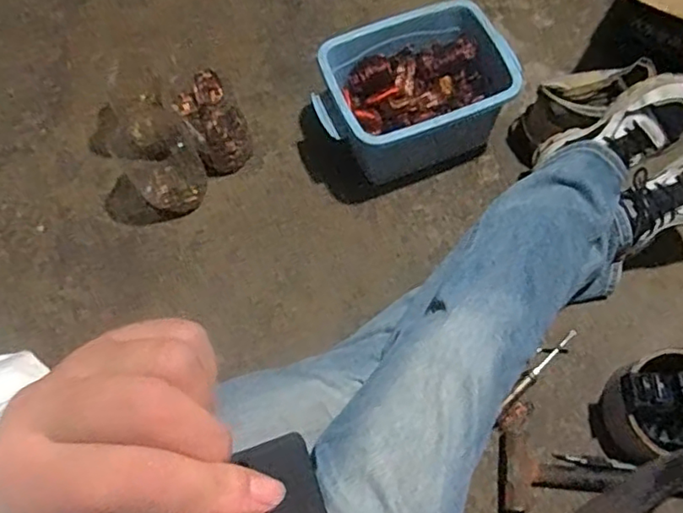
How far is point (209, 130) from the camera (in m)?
0.882
